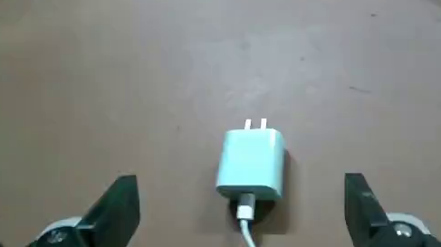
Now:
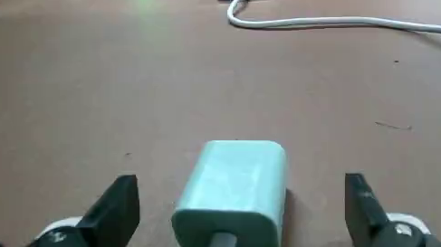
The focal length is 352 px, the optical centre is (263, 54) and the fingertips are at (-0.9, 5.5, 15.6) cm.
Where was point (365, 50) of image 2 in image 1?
[350, 1]
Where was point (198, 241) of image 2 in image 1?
[233, 196]
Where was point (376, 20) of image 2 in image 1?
out of view
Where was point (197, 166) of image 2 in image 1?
[224, 153]
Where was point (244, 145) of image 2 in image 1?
[253, 135]
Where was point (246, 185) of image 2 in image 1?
[258, 168]
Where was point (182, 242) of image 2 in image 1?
[224, 195]
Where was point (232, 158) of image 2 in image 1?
[246, 146]
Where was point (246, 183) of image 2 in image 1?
[257, 166]
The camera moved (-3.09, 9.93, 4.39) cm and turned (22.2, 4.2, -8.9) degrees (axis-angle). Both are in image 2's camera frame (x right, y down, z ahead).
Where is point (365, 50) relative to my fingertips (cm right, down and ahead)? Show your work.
In image 1: (350, 1)
Lens distortion: small
With the camera's turn undone = (350, 1) rotated by (-22.2, -4.2, 8.9) degrees = (321, 151)
Shift in y = 151 - 50 = 101 px
Pixels from centre = 151 - 54 = 97 px
Depth = (focal length * move down - pixels from centre * move ahead) / shift = (352 * 9.93 - 97 * 4.39) / 101 = (3495.36 - 425.83) / 101 = 3069.53 / 101 = 30.4 cm
Right of the camera = (x - centre x) * depth / focal length = (365 - 263) * 30.4 / 352 = 8.8 cm
Down from the camera = (y - centre y) * depth / focal length = (50 - 54) * 30.4 / 352 = -0.3 cm
From the fingertips = (right, down, depth) - fingertips = (8.8, -0.3, 30.4) - (-0.9, 5.5, 15.6) = (9.7, -5.8, 14.8) cm
Between the fingers? no
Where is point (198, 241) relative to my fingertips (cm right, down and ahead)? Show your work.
In image 1: (233, 196)
Lens distortion: small
With the camera's turn undone = (233, 196) rotated by (-22.2, -4.2, 8.9) degrees = (153, 387)
Shift in y = 387 - 241 = 146 px
Pixels from centre = 387 - 54 = 333 px
Depth = (focal length * move down - pixels from centre * move ahead) / shift = (352 * 9.93 - 333 * 4.39) / 146 = (3495.36 - 1461.87) / 146 = 2033.49 / 146 = 13.9 cm
Right of the camera = (x - centre x) * depth / focal length = (198 - 263) * 13.9 / 352 = -2.6 cm
Down from the camera = (y - centre y) * depth / focal length = (241 - 54) * 13.9 / 352 = 7.4 cm
From the fingertips = (right, down, depth) - fingertips = (-2.6, 7.4, 13.9) - (-0.9, 5.5, 15.6) = (-1.7, 1.9, -1.7) cm
Between the fingers? no
